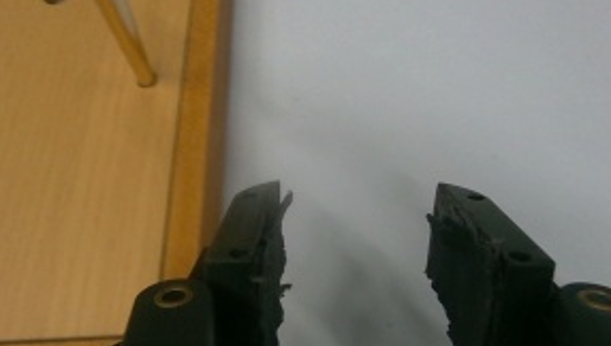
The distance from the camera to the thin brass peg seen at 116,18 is 12.7 centimeters.
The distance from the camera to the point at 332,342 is 12.3 centimeters.
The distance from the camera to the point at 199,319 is 6.4 centimeters.
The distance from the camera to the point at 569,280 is 12.5 centimeters.
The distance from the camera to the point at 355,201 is 14.3 centimeters.
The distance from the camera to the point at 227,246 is 7.6 centimeters.
